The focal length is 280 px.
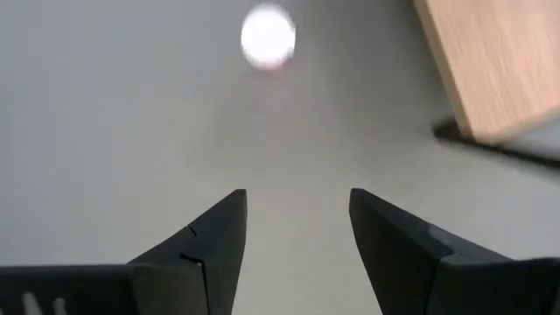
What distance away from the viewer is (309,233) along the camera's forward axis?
218 millimetres

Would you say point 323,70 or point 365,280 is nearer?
point 323,70

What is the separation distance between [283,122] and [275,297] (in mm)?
140

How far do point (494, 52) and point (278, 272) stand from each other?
0.20m

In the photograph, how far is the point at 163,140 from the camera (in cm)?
21.0

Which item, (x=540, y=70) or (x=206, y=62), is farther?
(x=206, y=62)

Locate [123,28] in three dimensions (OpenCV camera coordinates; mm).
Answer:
(-107, -90, 198)

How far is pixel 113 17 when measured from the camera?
0.645 feet

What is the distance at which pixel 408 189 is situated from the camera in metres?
0.21

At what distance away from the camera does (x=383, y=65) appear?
0.20 metres

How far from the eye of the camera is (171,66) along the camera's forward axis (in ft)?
0.66

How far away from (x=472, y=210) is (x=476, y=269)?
7.45 inches

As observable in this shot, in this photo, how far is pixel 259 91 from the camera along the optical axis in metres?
0.20

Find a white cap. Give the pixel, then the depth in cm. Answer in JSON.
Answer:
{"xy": [269, 38], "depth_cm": 14.0}

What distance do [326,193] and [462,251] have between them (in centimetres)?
15.0

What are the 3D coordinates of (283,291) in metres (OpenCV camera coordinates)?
(0.006, 0.108, 0.226)

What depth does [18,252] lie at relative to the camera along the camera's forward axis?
0.23 metres

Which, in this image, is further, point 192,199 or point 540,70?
point 192,199
